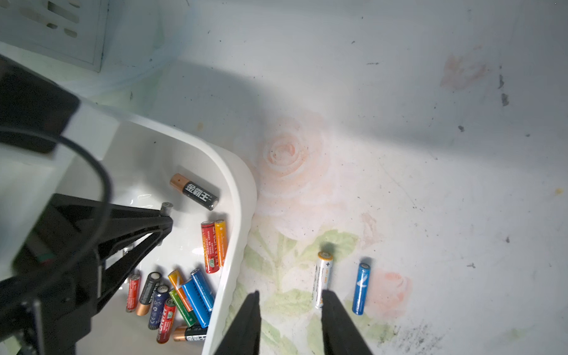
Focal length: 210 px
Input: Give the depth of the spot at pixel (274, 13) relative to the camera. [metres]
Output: 0.187 m
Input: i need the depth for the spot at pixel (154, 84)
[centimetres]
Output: 22.0 cm
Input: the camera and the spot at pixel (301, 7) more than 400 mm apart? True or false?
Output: false
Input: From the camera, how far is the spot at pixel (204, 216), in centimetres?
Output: 22.4 cm
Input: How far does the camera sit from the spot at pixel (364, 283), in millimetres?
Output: 189 mm
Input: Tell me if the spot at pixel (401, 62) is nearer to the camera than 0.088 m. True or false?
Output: false
